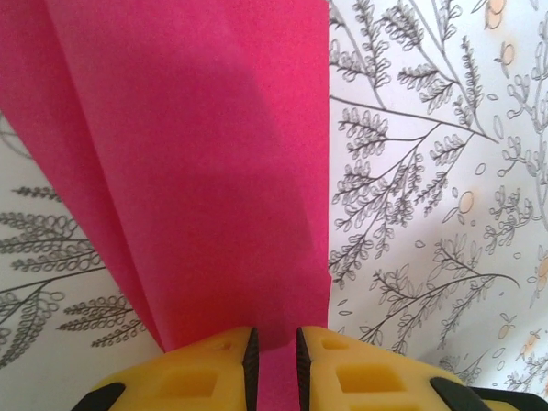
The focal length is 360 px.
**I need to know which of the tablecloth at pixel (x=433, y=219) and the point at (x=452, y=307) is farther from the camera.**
the point at (x=452, y=307)

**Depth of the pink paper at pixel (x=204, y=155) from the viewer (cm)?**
roughly 7.2 cm

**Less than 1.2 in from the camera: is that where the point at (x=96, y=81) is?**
no

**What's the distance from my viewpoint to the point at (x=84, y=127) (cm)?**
roughly 6.3 cm

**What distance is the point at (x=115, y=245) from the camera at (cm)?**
roughly 7.1 cm

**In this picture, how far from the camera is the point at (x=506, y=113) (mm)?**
roughly 137 mm

